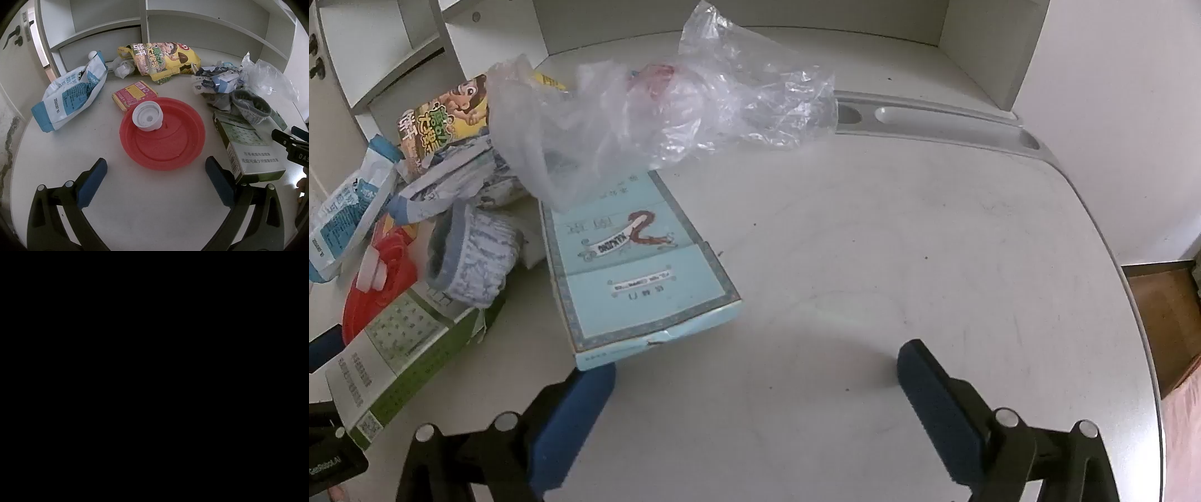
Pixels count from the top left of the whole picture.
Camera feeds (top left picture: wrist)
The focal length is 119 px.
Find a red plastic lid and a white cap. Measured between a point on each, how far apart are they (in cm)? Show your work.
Red plastic lid: pixel (162, 135), depth ≈ 13.3 cm
White cap: pixel (148, 117), depth ≈ 12.6 cm
Gap in the image plane ≈ 2.5 cm
Depth gap = 13.3 - 12.6 = 0.7 cm
Distance = √(gap in the image plane² + depth gap²) = √(2.5² + 0.7²) = 2.6 cm
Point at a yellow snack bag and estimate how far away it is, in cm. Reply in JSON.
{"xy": [162, 59], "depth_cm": 18.6}
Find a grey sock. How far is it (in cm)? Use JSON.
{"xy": [251, 106], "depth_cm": 11.1}
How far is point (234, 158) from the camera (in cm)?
7.7
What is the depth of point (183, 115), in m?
0.140
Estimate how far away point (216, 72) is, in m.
0.129
